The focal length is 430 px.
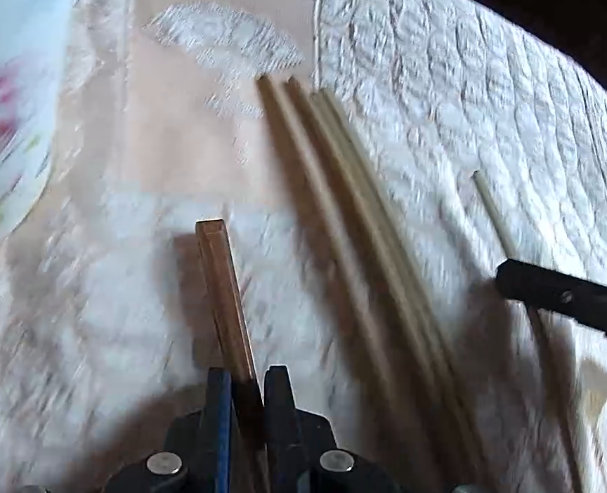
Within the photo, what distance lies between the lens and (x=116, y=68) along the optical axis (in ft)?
0.558

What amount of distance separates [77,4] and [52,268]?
0.441 ft

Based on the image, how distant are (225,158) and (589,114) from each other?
1.167 feet

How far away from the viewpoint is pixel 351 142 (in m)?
0.201

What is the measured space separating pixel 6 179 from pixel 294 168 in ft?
0.381

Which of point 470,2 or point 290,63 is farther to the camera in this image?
point 470,2

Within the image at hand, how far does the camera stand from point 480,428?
0.161 m

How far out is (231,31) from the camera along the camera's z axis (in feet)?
0.649

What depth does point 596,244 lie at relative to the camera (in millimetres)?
284

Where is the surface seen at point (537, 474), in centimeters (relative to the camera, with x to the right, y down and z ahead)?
(11.6, 10.4, 16.2)

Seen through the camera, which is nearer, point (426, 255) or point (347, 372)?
point (347, 372)

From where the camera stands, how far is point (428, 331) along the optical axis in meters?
0.170

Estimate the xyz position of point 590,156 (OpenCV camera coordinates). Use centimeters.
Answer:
(26.1, -8.3, 31.9)

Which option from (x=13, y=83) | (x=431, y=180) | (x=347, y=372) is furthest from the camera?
(x=431, y=180)

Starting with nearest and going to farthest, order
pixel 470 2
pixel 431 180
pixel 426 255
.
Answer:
pixel 426 255 < pixel 431 180 < pixel 470 2

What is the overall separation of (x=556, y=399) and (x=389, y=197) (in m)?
0.137

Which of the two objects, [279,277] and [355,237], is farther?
[355,237]

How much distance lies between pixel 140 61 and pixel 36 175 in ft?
0.274

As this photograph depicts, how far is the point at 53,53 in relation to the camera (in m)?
0.091

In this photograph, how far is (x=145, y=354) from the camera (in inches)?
4.89

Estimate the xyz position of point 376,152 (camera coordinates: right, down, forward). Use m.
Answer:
(0.037, -0.047, 0.213)

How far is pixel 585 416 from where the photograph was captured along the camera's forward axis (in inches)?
7.61

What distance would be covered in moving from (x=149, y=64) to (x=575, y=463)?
29.2 cm
